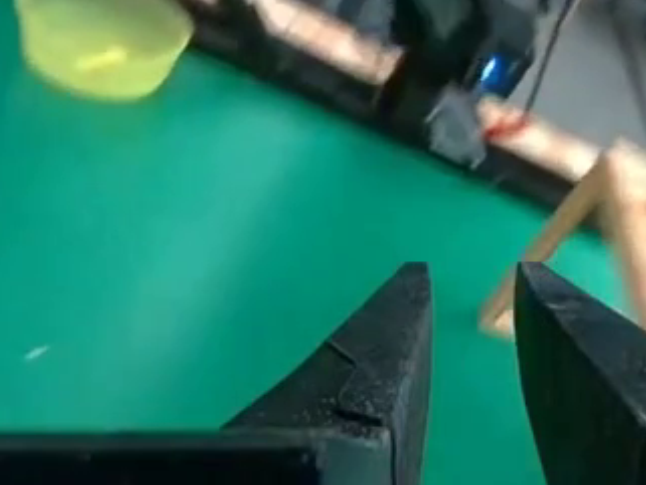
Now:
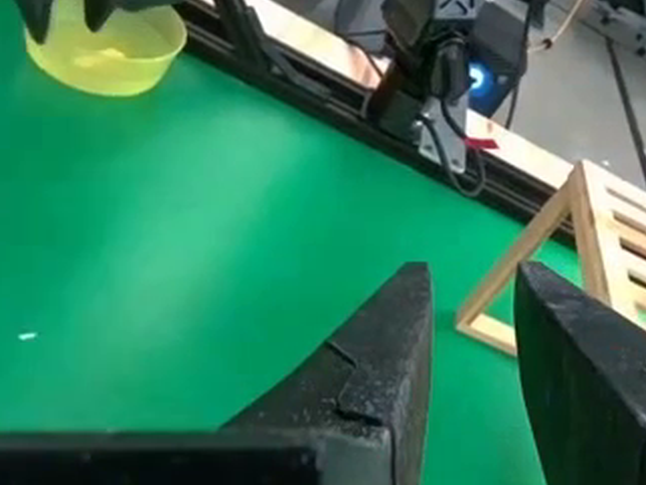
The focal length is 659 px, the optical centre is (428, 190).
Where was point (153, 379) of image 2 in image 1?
[169, 391]
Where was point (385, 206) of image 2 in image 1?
[400, 201]
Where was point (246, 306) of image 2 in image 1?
[262, 311]
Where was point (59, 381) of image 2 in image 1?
[70, 397]
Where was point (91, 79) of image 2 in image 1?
[93, 82]
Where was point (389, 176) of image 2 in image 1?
[403, 170]
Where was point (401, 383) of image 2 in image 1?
on the gripper
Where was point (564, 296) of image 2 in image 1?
on the gripper
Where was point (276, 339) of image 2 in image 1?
[295, 344]
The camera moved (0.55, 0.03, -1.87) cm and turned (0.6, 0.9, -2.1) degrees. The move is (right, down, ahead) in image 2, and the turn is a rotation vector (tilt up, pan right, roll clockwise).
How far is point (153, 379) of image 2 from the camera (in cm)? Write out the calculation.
In image 1: (169, 391)
Lens distortion: small
Without the rotation = (169, 391) rotated by (-0.6, -0.9, 2.1) degrees = (149, 390)
Parallax in y = 390 - 379 = 11 px
Pixels from centre = 390 - 190 = 200 px
Depth = (focal length * move down - pixels from centre * move ahead) / parallax = (659 * 0.03 - 200 * (-1.87)) / 11 = (19.77 - (-374)) / 11 = 393.77 / 11 = 35.8 cm
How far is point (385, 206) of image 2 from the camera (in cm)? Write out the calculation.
In image 1: (400, 201)
Lens distortion: small
Without the rotation = (400, 201) rotated by (-0.6, -0.9, 2.1) degrees = (389, 207)
Parallax in x = 389 - 385 = 4 px, too small to triangulate
Depth ≈ 58.3 cm
